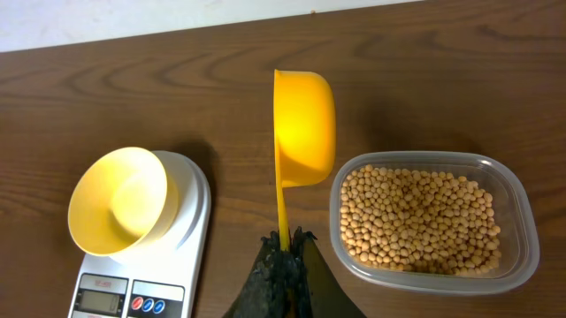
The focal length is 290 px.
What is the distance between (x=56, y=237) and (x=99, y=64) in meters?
0.317

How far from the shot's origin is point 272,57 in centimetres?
45.2

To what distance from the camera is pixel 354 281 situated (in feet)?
0.985

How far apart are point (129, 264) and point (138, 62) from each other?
1.169ft

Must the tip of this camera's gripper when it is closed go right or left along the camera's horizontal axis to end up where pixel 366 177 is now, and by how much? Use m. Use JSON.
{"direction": "right", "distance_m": 0.082}

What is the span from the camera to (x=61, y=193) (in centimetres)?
42.8

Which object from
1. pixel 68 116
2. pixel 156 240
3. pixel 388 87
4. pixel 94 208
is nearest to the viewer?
pixel 156 240

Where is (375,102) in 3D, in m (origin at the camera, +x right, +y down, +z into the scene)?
(0.127, -0.073, 0.382)

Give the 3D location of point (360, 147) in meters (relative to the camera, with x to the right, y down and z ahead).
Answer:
(0.101, -0.013, 0.360)

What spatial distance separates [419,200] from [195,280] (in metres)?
0.252

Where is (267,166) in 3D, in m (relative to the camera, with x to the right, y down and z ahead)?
(-0.016, 0.012, 0.376)

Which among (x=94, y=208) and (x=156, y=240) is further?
(x=94, y=208)

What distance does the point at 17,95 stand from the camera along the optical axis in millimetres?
547

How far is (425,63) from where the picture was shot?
1.283ft

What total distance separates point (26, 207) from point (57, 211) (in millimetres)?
61

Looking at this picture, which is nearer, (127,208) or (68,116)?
(127,208)

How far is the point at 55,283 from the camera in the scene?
14.57 inches

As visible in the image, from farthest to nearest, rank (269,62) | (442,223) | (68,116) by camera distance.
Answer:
(68,116) > (269,62) > (442,223)

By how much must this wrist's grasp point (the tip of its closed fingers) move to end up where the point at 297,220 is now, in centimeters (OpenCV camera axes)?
(2.1, 3.9, 24.3)

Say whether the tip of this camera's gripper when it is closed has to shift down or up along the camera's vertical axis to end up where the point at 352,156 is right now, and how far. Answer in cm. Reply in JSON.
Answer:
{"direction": "up", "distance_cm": 3.6}

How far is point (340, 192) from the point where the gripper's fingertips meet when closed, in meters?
0.184

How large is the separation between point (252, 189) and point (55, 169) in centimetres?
33.4

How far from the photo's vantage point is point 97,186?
0.335 m

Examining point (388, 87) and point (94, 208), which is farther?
point (388, 87)

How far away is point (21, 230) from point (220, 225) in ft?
1.019

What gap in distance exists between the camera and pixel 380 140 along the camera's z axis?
35.8cm

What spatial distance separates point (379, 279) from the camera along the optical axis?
0.768ft
